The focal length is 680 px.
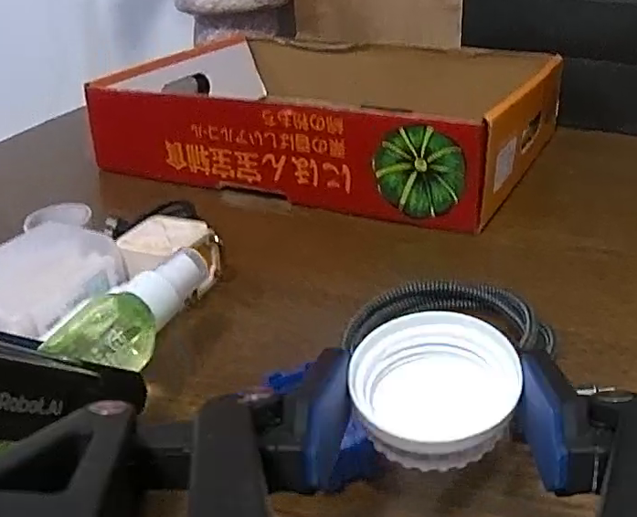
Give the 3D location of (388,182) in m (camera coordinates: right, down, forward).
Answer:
(0.043, -0.047, 0.415)

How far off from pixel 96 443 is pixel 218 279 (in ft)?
0.957

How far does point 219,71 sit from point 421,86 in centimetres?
20.3

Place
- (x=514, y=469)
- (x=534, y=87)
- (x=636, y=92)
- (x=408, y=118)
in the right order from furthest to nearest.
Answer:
(x=636, y=92), (x=534, y=87), (x=408, y=118), (x=514, y=469)

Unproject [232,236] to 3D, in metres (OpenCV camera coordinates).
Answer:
(-0.054, -0.013, 0.425)

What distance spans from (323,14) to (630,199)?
42.4 cm

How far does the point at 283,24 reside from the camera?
76.7 cm

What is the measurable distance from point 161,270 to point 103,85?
0.311 meters

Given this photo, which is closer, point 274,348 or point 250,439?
point 250,439

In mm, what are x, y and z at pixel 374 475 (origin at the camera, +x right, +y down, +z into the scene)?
(18, 78, 236)

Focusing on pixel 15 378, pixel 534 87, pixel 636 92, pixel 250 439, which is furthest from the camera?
pixel 636 92

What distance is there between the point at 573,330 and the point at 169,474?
256 millimetres

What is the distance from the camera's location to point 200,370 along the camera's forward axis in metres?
0.302

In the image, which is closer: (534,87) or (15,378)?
(15,378)

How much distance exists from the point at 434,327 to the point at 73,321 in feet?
0.469

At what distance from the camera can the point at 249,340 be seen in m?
0.323

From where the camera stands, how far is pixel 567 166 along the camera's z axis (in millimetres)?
505

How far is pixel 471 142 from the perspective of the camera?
1.233ft

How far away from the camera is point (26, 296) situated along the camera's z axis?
29.3 centimetres

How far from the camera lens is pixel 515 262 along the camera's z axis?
1.218ft

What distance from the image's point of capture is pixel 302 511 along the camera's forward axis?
0.225m

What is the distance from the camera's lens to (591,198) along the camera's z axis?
0.442m

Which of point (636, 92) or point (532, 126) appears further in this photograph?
point (636, 92)
